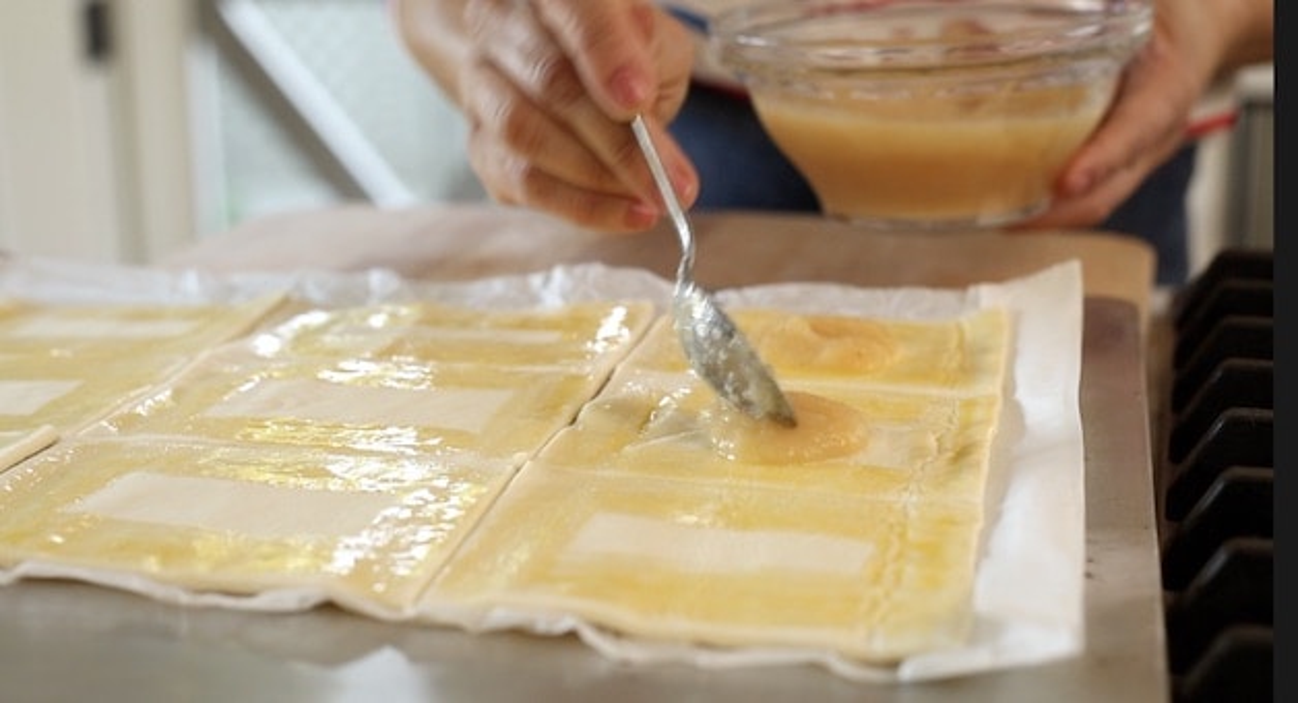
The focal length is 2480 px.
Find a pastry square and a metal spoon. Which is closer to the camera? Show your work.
Pastry square: at (759, 501), depth ≈ 65.2 cm
Metal spoon: at (709, 319), depth ≈ 74.1 cm
Depths: 65.2 < 74.1
Closer: pastry square
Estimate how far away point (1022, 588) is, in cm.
60.6
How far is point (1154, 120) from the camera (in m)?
0.928
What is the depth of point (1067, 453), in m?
0.681
